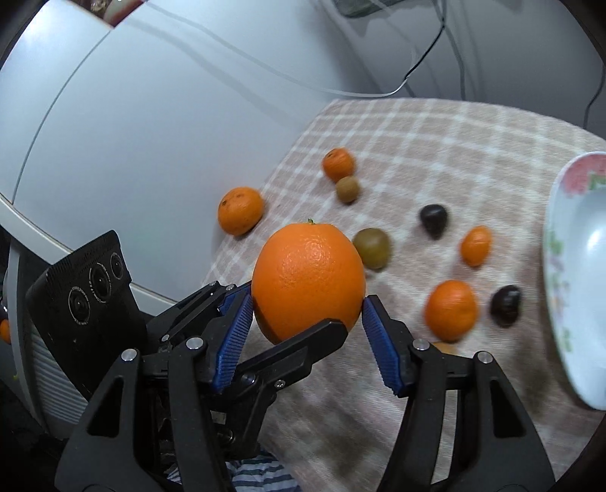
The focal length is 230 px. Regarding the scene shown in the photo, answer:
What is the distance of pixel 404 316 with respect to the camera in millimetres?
154

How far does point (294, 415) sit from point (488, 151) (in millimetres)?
298

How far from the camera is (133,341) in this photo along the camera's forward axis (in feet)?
0.353

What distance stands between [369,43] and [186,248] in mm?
529

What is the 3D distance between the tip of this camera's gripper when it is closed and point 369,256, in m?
0.072

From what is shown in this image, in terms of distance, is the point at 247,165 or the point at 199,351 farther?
the point at 247,165

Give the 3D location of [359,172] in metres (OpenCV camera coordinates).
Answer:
(0.062, -0.078, 0.256)

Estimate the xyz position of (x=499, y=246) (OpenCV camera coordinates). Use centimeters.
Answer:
(14.3, 0.5, 12.7)

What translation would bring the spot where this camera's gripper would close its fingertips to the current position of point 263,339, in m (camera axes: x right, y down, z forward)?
(-0.044, 0.066, 0.093)

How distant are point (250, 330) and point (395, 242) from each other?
0.577 feet

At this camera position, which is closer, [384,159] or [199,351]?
[199,351]

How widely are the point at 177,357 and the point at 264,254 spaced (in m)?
0.067

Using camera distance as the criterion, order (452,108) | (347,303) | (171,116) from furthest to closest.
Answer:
(171,116) → (452,108) → (347,303)

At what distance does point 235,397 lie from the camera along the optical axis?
75 millimetres

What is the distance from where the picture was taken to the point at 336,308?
10.4cm

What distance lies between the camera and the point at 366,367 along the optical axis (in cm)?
15.1

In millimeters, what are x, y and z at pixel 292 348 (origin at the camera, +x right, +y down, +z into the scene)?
(-5, 46, 92)

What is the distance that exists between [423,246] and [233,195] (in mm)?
252

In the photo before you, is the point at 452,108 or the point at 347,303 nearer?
the point at 347,303

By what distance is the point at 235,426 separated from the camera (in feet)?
0.208

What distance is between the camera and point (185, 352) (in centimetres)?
6.7

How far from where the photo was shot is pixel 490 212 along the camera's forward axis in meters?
0.141

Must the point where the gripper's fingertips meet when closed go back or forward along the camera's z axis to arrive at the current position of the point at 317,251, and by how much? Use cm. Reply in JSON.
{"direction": "back", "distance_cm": 2.3}

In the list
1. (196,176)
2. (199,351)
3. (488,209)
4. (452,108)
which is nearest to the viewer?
(199,351)

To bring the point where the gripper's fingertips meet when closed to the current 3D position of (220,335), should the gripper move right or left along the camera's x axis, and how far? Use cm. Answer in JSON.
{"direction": "left", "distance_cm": 3.3}

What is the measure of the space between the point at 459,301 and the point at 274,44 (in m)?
0.444

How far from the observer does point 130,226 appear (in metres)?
0.286
